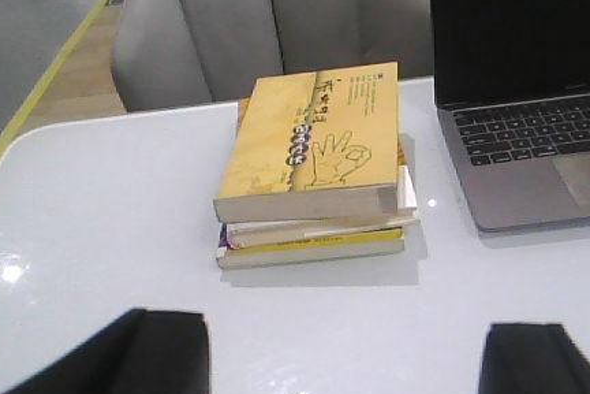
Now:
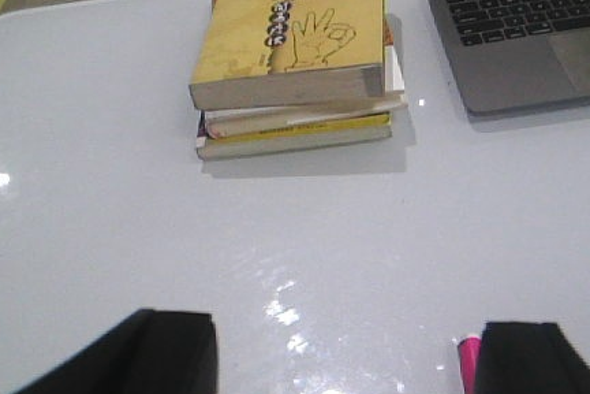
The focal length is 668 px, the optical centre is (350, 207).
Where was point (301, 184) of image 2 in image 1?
[316, 294]
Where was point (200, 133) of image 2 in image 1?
[221, 243]
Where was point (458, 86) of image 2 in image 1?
[468, 204]
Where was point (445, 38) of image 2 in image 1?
[456, 158]
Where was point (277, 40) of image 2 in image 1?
[298, 159]
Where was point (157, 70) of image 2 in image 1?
[183, 182]
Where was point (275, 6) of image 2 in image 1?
[296, 128]
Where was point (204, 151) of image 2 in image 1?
[224, 260]
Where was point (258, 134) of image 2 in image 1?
[277, 246]
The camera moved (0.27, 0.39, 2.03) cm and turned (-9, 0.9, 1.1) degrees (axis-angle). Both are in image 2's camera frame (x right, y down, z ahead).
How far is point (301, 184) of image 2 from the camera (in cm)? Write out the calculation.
Match in image 1: (316, 294)
Lens distortion: small
Without the rotation = (316, 294) rotated by (9, -0.9, -1.1) degrees = (306, 189)
Shift in x = 306 - 301 = 5 px, too small to triangulate
Depth by eye ~ 49.8 cm
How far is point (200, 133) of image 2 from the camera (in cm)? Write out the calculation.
Match in image 1: (221, 243)
Lens distortion: small
Without the rotation = (221, 243) rotated by (9, -0.9, -1.1) degrees = (209, 140)
Shift in x = 209 - 200 = 9 px, too small to triangulate
Depth by eye ~ 52.6 cm
